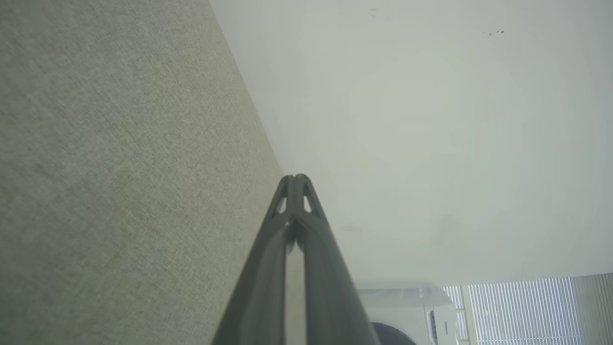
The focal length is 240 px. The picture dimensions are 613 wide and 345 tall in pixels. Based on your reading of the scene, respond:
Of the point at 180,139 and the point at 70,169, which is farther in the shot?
the point at 180,139

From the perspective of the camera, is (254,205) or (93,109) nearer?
(93,109)

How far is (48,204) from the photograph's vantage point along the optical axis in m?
0.11

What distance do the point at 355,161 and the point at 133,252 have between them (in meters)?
0.63

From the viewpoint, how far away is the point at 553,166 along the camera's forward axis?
2.187 ft

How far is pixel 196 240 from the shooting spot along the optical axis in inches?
8.14

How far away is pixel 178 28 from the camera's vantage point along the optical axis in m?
0.23

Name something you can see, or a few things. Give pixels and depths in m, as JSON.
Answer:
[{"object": "pale wall", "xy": [431, 144], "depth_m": 0.668}]

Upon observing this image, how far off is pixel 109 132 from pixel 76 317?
0.353ft

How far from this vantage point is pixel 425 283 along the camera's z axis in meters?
1.08

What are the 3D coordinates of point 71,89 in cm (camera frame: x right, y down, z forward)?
(-13.4, -4.2, 12.9)

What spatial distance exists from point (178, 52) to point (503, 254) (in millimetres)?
1228

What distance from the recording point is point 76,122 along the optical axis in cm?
13.0

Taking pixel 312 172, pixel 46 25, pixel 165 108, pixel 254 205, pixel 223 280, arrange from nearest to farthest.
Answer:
1. pixel 46 25
2. pixel 165 108
3. pixel 223 280
4. pixel 254 205
5. pixel 312 172

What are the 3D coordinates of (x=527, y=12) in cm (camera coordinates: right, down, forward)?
(46.3, -31.3, 45.9)

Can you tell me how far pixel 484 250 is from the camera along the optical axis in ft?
2.99

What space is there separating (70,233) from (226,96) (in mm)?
222

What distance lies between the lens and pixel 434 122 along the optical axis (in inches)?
24.77
